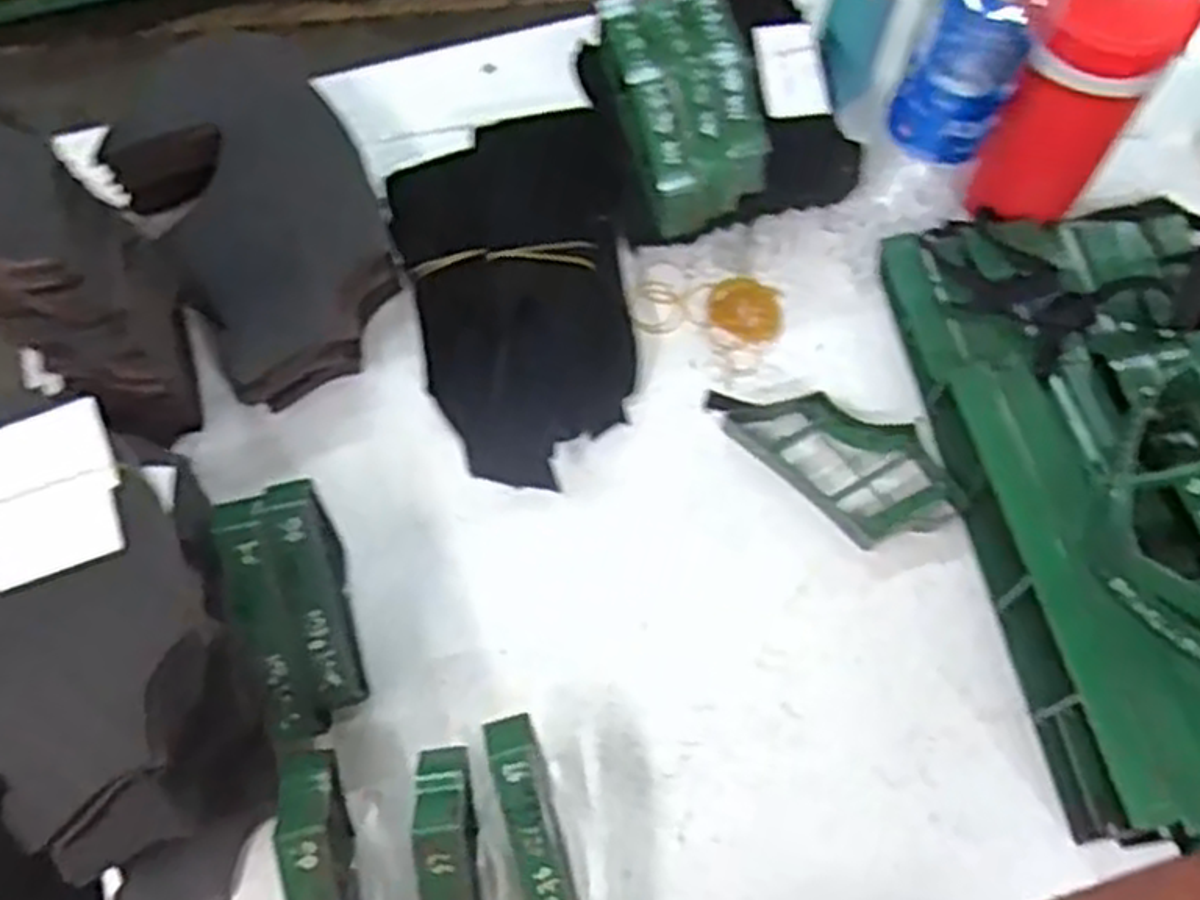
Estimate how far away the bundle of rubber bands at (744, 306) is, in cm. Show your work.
Edge pixels: (706, 310), (782, 310)
Physical size ≈ 6.4 cm
Apparent size = 782 − 706 = 76 px
Focal length ≈ 1090 px
Distance from the camera = focal length × physical size ÷ apparent size = 1090 × 6.4 ÷ 76 = 91.8 cm
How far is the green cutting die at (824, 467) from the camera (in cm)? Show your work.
Edge pixels: (708, 392), (883, 542)
Physical size ≈ 18.1 cm
Apparent size = √((883 − 708)² + (542 − 392)²) = 230 px
Distance from the camera = focal length × physical size ÷ apparent size = 1090 × 18.1 ÷ 230 = 85.8 cm
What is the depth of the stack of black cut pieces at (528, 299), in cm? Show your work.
Edge pixels: (475, 138), (558, 488)
Physical size ≈ 28.5 cm
Apparent size = √((558 − 475)² + (488 − 138)²) = 360 px
Distance from the camera = focal length × physical size ÷ apparent size = 1090 × 28.5 ÷ 360 = 86.3 cm
